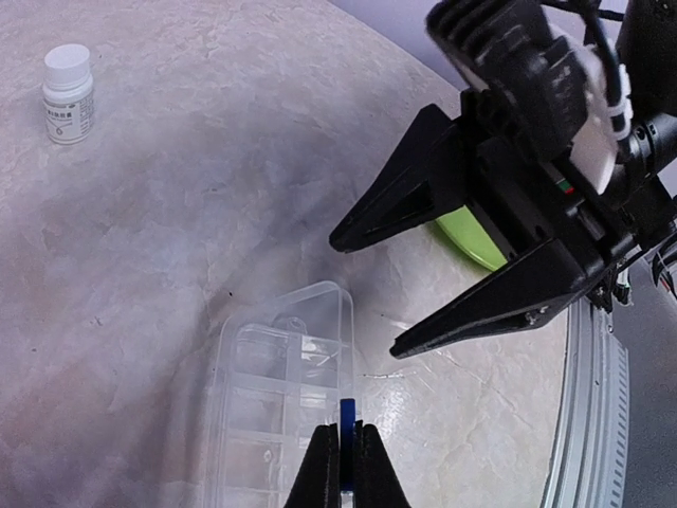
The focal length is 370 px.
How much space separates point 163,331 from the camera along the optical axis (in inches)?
6.56

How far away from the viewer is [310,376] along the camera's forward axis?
0.19 metres

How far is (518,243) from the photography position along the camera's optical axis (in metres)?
0.15

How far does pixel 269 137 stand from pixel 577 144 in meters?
0.22

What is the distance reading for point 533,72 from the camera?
6.7 centimetres

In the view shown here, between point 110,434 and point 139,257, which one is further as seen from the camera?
point 139,257

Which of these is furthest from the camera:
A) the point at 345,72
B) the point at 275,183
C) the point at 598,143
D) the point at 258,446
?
the point at 345,72

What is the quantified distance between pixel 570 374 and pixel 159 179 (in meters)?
0.36

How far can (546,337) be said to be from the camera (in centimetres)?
29.5

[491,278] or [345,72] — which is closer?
[491,278]

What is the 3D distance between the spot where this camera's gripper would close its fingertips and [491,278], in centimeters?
7.4

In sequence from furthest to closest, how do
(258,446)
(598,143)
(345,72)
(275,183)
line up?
(345,72) → (275,183) → (258,446) → (598,143)

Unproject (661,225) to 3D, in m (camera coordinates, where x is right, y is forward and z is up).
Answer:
(0.380, 0.325, 0.034)

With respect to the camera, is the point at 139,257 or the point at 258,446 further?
the point at 139,257

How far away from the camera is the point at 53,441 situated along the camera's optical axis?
4.52 inches

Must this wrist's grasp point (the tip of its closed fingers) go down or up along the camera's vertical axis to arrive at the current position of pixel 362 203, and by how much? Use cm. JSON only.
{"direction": "up", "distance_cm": 7.3}

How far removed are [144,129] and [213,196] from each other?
0.247 feet

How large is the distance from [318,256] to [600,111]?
178 mm

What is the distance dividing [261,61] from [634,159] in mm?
323

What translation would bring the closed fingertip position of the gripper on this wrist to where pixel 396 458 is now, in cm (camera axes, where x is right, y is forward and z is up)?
(3.0, 8.8, -6.1)

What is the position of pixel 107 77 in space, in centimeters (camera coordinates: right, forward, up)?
(-18.4, 23.4, 14.0)

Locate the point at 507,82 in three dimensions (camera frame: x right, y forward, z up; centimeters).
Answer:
(3.7, 7.0, 3.8)

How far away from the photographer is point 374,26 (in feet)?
1.92

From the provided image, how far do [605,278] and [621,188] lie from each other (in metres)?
0.33

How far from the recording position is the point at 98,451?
0.405 feet

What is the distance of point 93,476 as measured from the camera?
0.12m

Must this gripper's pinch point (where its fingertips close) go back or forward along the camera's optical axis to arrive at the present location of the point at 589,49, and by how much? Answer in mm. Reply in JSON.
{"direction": "back", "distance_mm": 23}
